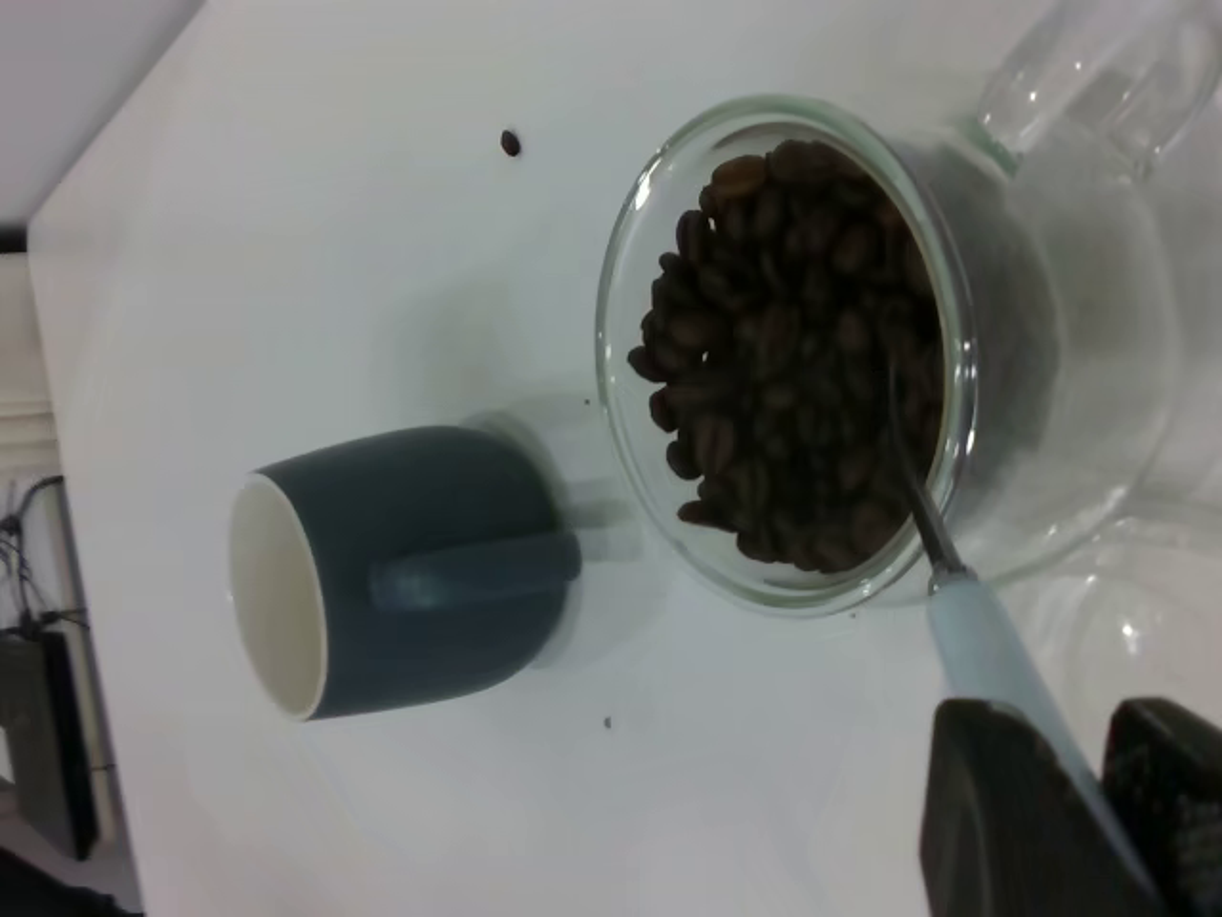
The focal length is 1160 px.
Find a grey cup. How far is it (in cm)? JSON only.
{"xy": [409, 593], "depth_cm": 32.6}
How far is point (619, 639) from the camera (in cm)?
37.0
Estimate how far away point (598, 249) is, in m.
0.350
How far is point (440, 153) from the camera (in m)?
0.412
